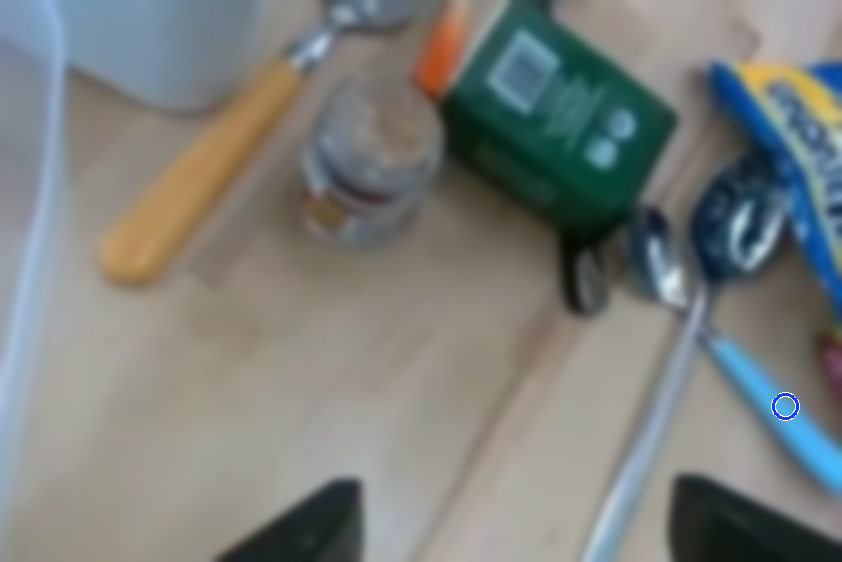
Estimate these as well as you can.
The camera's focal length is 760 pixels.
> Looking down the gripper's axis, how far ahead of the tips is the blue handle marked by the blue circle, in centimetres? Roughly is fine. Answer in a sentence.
The approach depth from the fingertips to the blue handle marked by the blue circle is about 20 cm.
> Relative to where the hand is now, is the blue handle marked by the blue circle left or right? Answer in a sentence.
To reach the blue handle marked by the blue circle, the hand has to go right.
